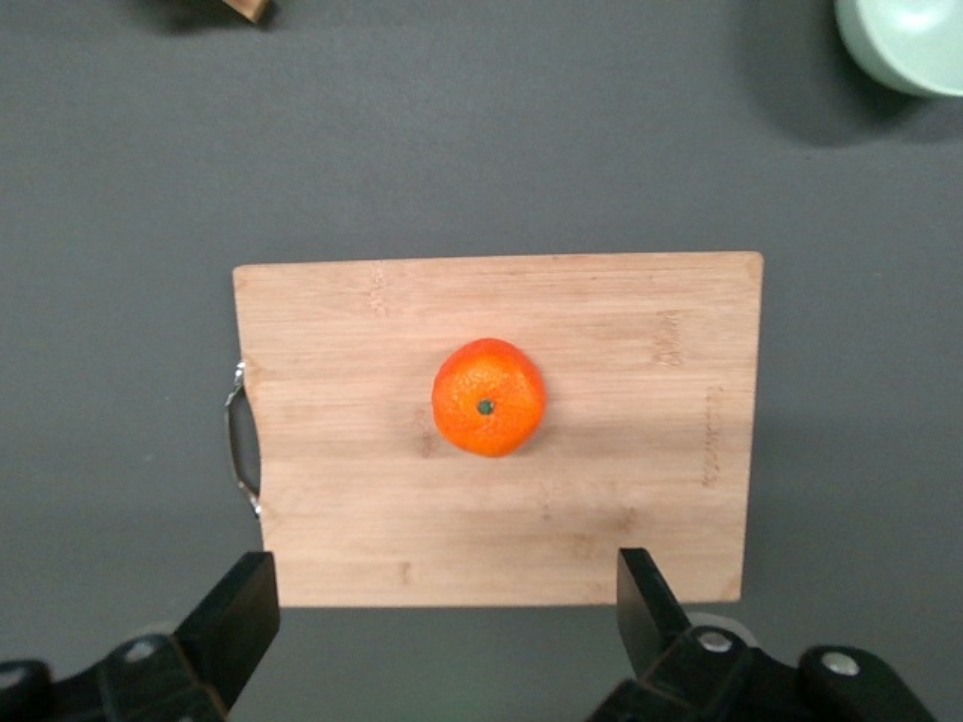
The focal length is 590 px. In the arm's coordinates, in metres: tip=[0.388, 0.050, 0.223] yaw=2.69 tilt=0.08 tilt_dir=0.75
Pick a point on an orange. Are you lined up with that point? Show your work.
Orange: at (488, 397)
Spot straight below the gripper: (476, 430)
Gap right in the image ≈ 0.007 m
Gap up in the image ≈ 0.018 m
Image right, in the arm's axes = (cos(yaw), sin(yaw)) = (cos(2.69), sin(2.69)) = (-0.900, 0.436)
Image up, in the arm's axes = (-sin(yaw), cos(yaw)) = (-0.436, -0.900)
Move = gap right × image right + gap up × image up = 0.007 × (-0.900, 0.436) + 0.018 × (-0.436, -0.900) = (-0.014, -0.013) m
Goal = tip + move = (0.388, 0.050) + (-0.014, -0.013) = (0.374, 0.037) m
Length of the move = √((-0.014)² + (-0.013)²) = 0.019 m
Lined up (within 0.02 m)? 0.019 < 0.02, so yes
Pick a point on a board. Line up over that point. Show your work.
Board: at (361, 482)
Spot straight below the gripper: (476, 430)
Gap right in the image ≈ -0.080 m
Gap up in the image ≈ -0.051 m
Image right, in the arm's axes = (cos(yaw), sin(yaw)) = (cos(2.69), sin(2.69)) = (-0.900, 0.436)
Image up, in the arm's axes = (-sin(yaw), cos(yaw)) = (-0.436, -0.900)
Move = gap right × image right + gap up × image up = -0.080 × (-0.900, 0.436) + (-0.051) × (-0.436, -0.900) = (0.094, 0.011) m
Goal = tip + move = (0.388, 0.050) + (0.094, 0.011) = (0.482, 0.061) m
Length of the move = √(0.094² + 0.011²) = 0.095 m
Lined up already (within 0.02 m)? 0.095 ≥ 0.02, so no
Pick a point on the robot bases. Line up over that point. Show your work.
Robot bases: at (223, 638)
Spot straight below the gripper: (476, 430)
Gap right in the image ≈ -0.042 m
Gap up in the image ≈ 0.014 m (as if seen from straight overhead; perspective puts the point's pixel below the landing spot)
Image right, in the arm's axes = (cos(yaw), sin(yaw)) = (cos(2.69), sin(2.69)) = (-0.900, 0.436)
Image up, in the arm's axes = (-sin(yaw), cos(yaw)) = (-0.436, -0.900)
Move = gap right × image right + gap up × image up = -0.042 × (-0.900, 0.436) + 0.014 × (-0.436, -0.900) = (0.032, -0.031) m
Goal = tip + move = (0.388, 0.050) + (0.032, -0.031) = (0.420, 0.019) m
Length of the move = √(0.032² + (-0.031)²) = 0.045 m
Lined up already (within 0.02 m)? 0.045 ≥ 0.02, so no
